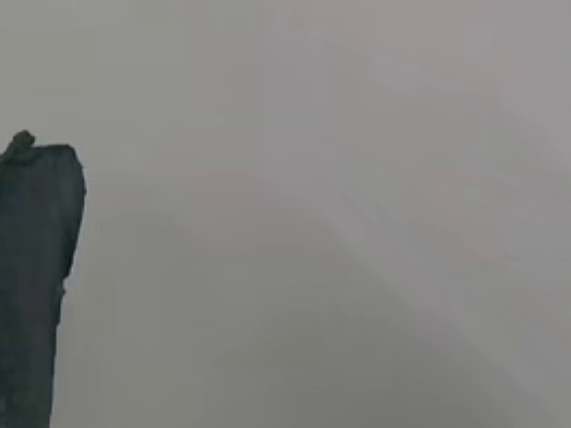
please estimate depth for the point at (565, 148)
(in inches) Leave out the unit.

6.2

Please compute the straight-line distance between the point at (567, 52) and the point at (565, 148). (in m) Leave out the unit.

0.030

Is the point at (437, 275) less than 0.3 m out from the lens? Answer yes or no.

Yes.

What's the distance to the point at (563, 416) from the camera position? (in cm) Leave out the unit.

12.3

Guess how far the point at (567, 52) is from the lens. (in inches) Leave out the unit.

6.9

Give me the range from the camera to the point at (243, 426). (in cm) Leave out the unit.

10.4

